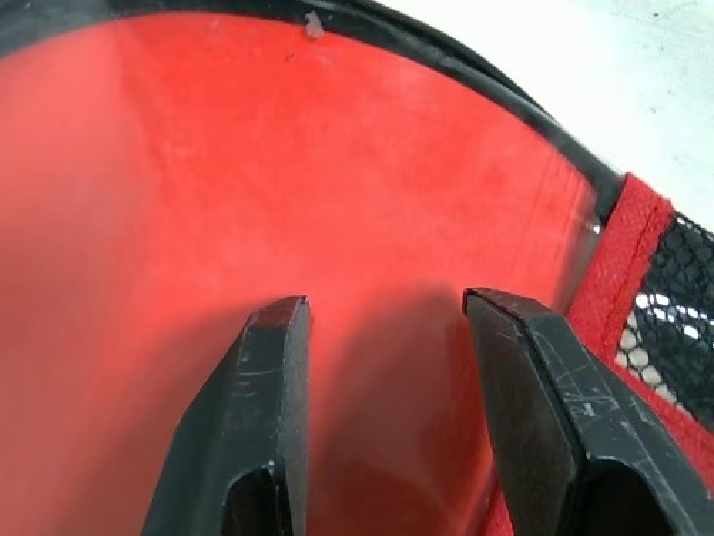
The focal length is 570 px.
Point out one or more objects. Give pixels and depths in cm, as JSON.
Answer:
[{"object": "paddle", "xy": [164, 215], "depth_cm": 10.8}]

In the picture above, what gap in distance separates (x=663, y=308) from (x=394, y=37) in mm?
84

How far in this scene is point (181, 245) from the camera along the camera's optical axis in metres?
0.107

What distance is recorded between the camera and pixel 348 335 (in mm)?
105

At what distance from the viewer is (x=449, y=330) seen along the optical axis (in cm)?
10.8

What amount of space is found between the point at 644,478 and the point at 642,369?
0.061 m

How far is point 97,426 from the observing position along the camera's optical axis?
92 millimetres

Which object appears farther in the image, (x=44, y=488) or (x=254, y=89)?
(x=254, y=89)

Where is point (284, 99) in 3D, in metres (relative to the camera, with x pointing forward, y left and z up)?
(0.122, 0.016, 0.037)

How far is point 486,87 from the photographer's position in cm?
12.9

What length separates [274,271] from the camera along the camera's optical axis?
0.355 feet

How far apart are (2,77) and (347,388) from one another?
9.4cm

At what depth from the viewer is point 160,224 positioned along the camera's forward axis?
0.108 m

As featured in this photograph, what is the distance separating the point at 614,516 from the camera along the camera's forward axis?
63 millimetres

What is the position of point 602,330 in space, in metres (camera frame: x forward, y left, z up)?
(0.112, -0.048, -0.012)

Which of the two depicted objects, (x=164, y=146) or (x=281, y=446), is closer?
(x=281, y=446)

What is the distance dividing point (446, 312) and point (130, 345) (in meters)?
0.058

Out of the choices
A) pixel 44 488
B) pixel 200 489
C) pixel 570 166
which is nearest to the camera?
pixel 200 489
